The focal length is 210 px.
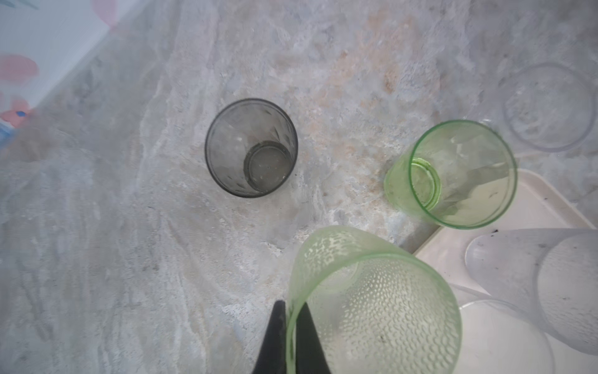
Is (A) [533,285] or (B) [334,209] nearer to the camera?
(A) [533,285]

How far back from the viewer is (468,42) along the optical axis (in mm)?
236

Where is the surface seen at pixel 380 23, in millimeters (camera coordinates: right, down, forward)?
(101, -184, 246)

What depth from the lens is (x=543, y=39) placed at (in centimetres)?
23.0

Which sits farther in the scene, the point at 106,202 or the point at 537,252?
the point at 106,202

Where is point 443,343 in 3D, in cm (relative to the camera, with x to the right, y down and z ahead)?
(6.9, 6.5, 9.6)

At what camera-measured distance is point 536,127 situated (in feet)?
0.733

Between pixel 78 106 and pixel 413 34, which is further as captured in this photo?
pixel 78 106

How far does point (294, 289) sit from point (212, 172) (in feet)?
0.365

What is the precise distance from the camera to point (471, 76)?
0.233 meters

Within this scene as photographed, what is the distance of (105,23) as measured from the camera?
28.3 centimetres

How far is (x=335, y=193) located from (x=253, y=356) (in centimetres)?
18.6

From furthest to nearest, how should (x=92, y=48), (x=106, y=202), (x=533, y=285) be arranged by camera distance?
(x=92, y=48) > (x=106, y=202) > (x=533, y=285)

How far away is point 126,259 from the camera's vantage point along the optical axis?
0.246m

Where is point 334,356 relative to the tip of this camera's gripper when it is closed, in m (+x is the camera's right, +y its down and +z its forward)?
(0.022, 0.032, 0.019)

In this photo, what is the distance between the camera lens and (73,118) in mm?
267

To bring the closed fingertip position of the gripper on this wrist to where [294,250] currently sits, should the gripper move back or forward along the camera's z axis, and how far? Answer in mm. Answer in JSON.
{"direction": "forward", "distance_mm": 138}

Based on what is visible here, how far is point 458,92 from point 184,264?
1.173 ft

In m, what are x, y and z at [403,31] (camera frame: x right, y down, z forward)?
(0.126, -0.173, 0.243)

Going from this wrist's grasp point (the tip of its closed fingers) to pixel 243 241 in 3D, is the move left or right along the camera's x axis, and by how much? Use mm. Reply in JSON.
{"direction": "left", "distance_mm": 57}

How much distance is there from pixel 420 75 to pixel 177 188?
1.003 feet

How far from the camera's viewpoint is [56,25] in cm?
25.4

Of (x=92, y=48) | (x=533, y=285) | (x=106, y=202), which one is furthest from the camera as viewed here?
(x=92, y=48)

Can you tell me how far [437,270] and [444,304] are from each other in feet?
0.466

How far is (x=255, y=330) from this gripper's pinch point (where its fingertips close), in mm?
166

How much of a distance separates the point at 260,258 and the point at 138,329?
6.24 inches

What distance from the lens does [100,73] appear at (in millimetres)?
269
